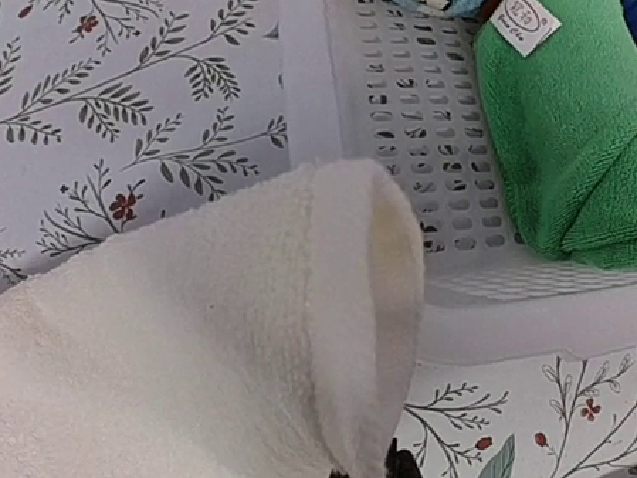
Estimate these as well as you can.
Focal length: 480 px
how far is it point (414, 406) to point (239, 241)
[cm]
10.8 cm.
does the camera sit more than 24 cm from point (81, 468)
Nope.
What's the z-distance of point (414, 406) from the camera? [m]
0.201 m.
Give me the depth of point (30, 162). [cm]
21.0 cm.
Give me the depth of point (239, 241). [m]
0.158 m.
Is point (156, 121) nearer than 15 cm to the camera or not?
Nope.
